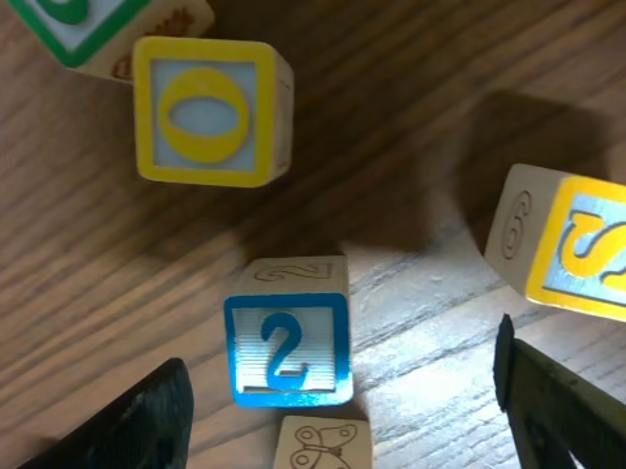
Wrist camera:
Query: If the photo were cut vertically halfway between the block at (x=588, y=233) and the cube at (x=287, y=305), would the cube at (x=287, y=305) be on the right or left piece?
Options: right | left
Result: left
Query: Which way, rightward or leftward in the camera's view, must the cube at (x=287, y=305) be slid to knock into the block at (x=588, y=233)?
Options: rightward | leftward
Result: rightward
